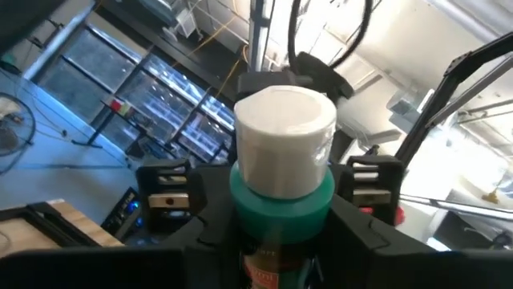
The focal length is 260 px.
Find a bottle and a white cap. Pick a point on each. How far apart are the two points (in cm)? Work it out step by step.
Bottle: at (282, 181), depth ≈ 7.3 cm
White cap: at (285, 116), depth ≈ 7.0 cm
Offset in the image plane ≈ 1.8 cm
Depth offset = 7.3 - 7.0 = 0.3 cm
Straight-line distance = √(offset in the image plane² + depth offset²) = √(1.8² + 0.3²) = 1.8 cm
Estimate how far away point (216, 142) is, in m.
4.65
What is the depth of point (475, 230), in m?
4.27
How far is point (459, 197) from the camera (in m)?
3.35
